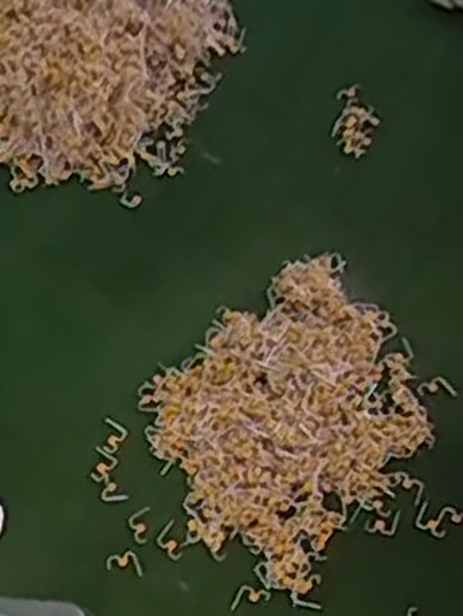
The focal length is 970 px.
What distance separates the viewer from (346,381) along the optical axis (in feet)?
1.301

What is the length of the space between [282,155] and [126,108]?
0.244 feet

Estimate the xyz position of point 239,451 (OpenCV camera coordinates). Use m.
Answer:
(0.003, 0.056, 0.377)

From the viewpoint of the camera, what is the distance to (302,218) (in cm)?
44.7

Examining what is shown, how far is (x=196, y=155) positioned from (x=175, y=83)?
40 millimetres

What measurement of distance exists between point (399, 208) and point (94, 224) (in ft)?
0.444

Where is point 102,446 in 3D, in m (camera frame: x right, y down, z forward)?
(-0.053, 0.057, 0.393)

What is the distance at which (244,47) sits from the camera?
486 millimetres

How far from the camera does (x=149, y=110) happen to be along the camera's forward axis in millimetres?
460

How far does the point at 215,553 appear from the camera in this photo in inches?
14.58

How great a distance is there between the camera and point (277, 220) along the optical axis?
0.448 m

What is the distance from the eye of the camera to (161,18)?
0.473 meters

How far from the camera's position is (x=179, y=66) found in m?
0.479

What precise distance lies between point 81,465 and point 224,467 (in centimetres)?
6.0

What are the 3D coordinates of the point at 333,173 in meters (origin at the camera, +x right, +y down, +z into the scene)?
(0.046, -0.059, 0.458)

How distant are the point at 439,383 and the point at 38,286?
7.00 inches

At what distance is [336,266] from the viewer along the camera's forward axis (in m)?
0.424

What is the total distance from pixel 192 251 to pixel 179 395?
71mm
